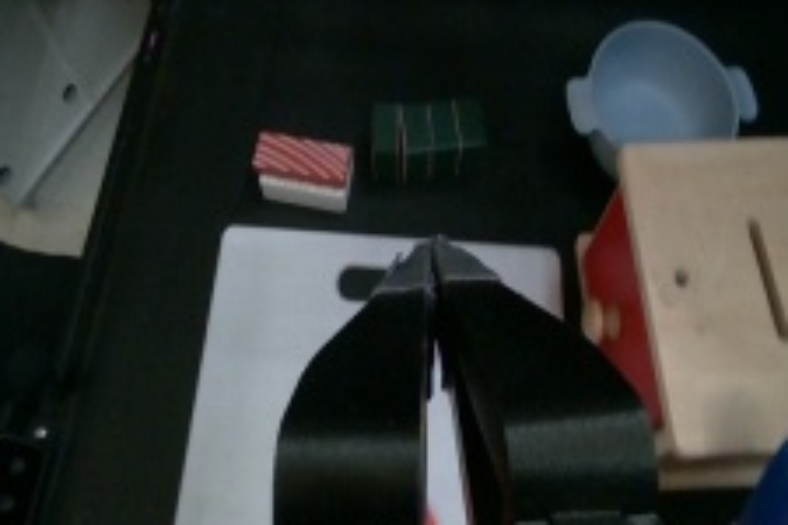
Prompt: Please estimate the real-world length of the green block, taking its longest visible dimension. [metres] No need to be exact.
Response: Maybe 0.09 meters.

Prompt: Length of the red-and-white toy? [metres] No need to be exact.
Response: That's around 0.08 meters.

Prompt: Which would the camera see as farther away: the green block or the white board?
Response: The green block sits farther back.

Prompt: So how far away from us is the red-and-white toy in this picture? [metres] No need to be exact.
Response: Depth: 0.44 meters.

